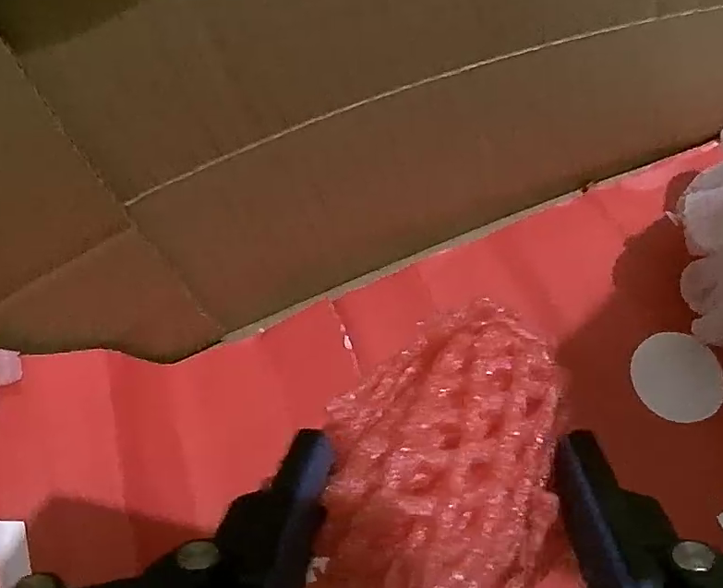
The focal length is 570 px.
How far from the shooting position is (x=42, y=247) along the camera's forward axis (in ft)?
0.443

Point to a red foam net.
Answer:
(447, 460)

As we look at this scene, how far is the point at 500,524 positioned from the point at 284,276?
107mm

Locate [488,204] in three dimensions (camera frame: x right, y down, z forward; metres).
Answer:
(0.041, -0.030, 0.183)

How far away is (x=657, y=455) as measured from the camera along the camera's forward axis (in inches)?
5.41

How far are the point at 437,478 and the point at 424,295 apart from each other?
0.089 meters

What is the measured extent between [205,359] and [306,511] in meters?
0.102

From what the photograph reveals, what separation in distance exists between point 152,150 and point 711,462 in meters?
0.168

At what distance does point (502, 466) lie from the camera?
101 mm

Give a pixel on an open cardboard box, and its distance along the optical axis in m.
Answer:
(355, 100), 0.137 m

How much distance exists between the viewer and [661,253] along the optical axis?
0.172 metres

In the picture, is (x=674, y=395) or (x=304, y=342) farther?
(x=304, y=342)

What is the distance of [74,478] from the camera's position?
14.1cm

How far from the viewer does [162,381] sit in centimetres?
18.1

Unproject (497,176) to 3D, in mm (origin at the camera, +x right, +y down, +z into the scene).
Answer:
(42, -37, 174)

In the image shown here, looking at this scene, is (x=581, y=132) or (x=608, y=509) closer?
(x=608, y=509)

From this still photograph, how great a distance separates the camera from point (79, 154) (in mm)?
120

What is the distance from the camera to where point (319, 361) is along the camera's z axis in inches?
7.00

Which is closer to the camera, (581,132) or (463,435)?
(463,435)
